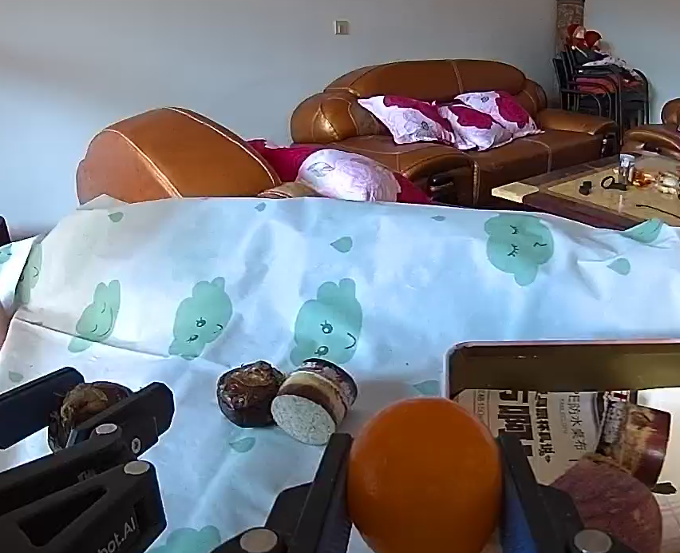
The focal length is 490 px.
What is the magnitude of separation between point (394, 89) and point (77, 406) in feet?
9.05

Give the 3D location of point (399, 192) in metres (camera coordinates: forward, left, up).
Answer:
(1.465, -0.176, 0.256)

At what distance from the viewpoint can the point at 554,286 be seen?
25.8 centimetres

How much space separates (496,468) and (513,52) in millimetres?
4139

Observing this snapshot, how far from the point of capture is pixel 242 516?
18.9 centimetres

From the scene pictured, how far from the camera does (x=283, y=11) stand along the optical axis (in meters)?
2.44

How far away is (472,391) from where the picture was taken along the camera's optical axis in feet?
0.73

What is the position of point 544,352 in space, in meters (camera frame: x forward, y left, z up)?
(0.205, -0.091, -0.034)

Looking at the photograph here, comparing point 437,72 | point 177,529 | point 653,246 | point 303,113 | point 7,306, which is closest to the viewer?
point 177,529

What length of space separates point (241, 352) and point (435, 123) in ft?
7.44

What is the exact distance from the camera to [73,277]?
369 mm

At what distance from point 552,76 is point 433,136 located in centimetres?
239.0

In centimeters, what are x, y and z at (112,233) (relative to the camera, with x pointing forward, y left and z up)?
(37.6, 19.0, 3.8)

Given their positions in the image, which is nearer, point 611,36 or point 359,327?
point 359,327

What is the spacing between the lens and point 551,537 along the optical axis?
0.07 meters

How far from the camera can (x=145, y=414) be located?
153 millimetres

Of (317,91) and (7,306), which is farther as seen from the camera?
(317,91)

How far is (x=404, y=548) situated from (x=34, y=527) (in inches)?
3.22

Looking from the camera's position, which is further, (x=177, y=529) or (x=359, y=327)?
(x=359, y=327)

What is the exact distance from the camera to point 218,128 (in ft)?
4.30

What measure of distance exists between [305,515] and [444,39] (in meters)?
3.57

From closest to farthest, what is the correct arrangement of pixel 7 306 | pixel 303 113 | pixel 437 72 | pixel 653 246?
pixel 653 246 < pixel 7 306 < pixel 303 113 < pixel 437 72

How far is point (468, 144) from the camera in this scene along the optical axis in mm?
2428
